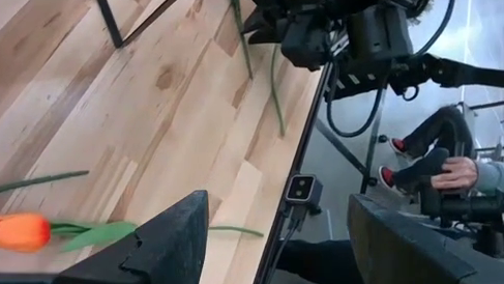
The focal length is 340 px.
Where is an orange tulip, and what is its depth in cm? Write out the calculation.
Pixel: (18, 232)
Edge pixels: (19, 214), (19, 251)
Apparent size = 251 - 214 = 37 px
Physical size: about 3.1 cm
Depth = focal length * physical size / apparent size = 340 * 3.1 / 37 = 28.5 cm
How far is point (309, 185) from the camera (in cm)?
51.0
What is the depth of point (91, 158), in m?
0.35
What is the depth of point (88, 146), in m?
0.35
